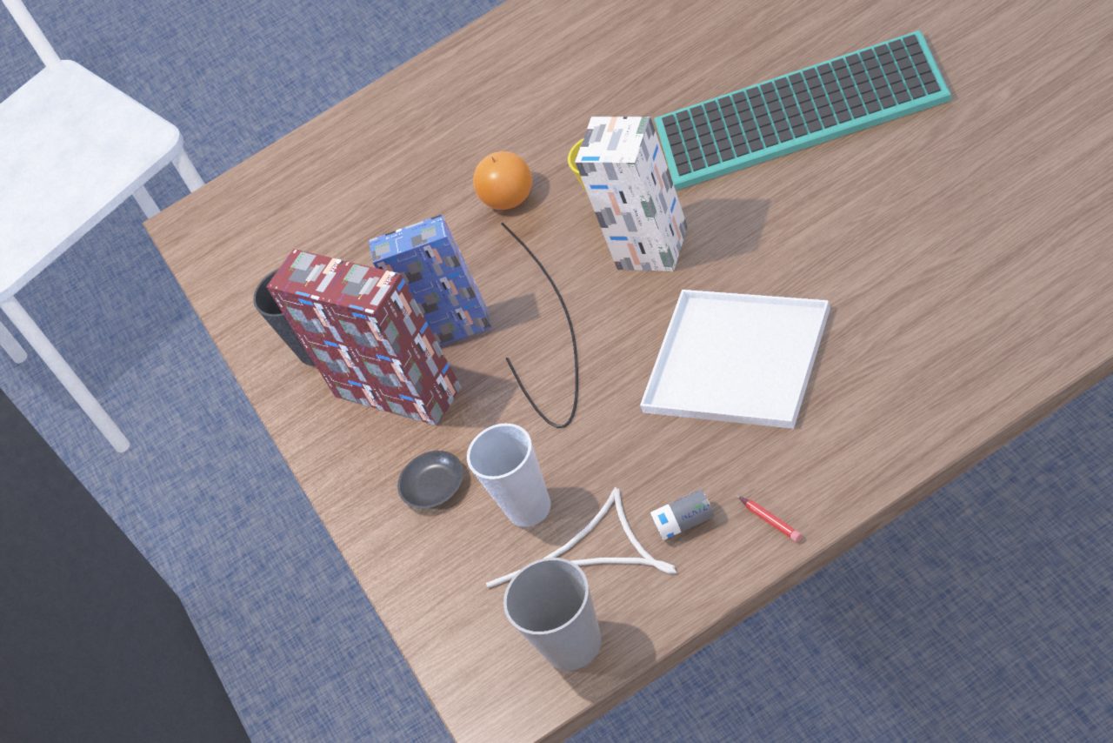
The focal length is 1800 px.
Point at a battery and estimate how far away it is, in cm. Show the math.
Position in the image: (683, 514)
Edge pixels: (656, 526), (709, 502)
Apparent span = sqrt((709 - 656)^2 + (526 - 502)^2) = 58 px
Real span ≈ 6.2 cm
Depth = focal length * real span / apparent span = 1800 * 6.2 / 58 = 192.4 cm
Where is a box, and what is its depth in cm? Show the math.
Position in the image: (632, 192)
Edge pixels: (593, 207), (671, 180)
Apparent span = sqrt((671 - 593)^2 + (207 - 180)^2) = 83 px
Real span ≈ 10.1 cm
Depth = focal length * real span / apparent span = 1800 * 10.1 / 83 = 219.0 cm
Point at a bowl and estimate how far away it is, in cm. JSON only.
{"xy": [430, 479], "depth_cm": 208.9}
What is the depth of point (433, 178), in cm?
241.3
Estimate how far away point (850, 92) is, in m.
2.27
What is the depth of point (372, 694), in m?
2.81
